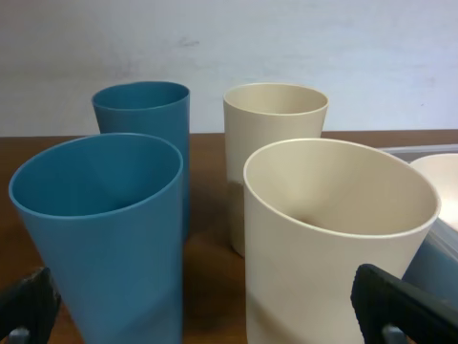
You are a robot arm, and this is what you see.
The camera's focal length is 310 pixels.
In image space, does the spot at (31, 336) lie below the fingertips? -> yes
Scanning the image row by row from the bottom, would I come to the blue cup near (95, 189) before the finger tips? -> no
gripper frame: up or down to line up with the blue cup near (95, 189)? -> down
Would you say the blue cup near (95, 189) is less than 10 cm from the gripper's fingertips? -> no
